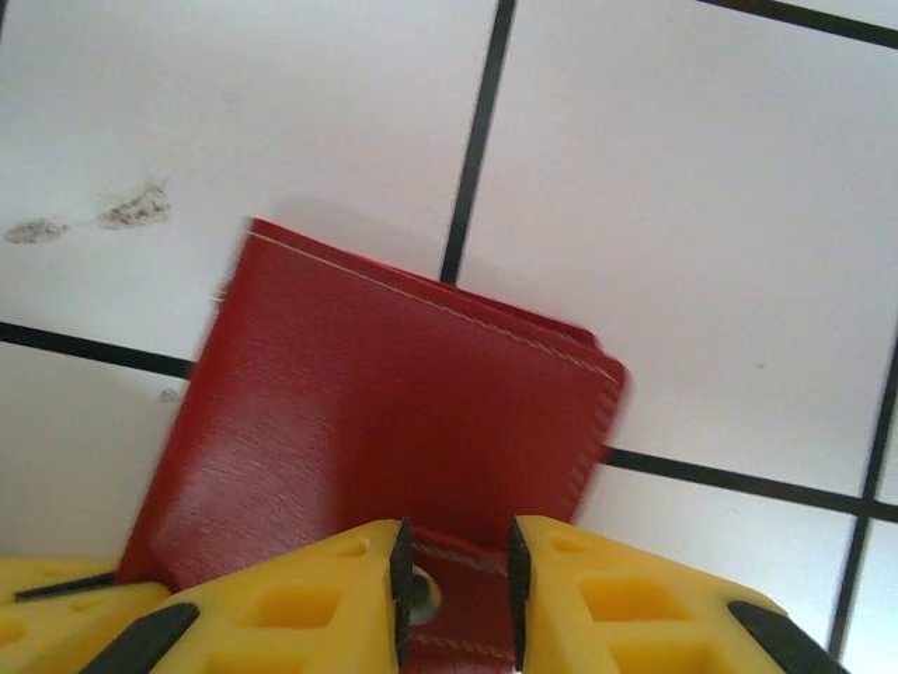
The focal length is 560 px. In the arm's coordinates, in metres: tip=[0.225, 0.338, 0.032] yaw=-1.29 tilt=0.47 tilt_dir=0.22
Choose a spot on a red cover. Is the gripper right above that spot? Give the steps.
Red cover: at (362, 392)
Where the gripper would land: (459, 531)
Error right in the image ≈ -0.018 m
Error up in the image ≈ 0.026 m
Image right, in the arm's axes = (cos(yaw), sin(yaw)) = (cos(-1.29), sin(-1.29)) = (0.277, -0.961)
Image up, in the arm's axes = (-sin(yaw), cos(yaw)) = (0.961, 0.277)
Move = error right · image right + error up · image up = -0.018 · (0.277, -0.961) + 0.026 · (0.961, 0.277) = (0.020, 0.024) m
Goal = tip + move = (0.225, 0.338) + (0.020, 0.024) = (0.245, 0.362) m
Length of the move = √(0.020² + 0.024²) = 0.031 m
Lined up (within 0.02 m)? 0.031 ≥ 0.02, so no
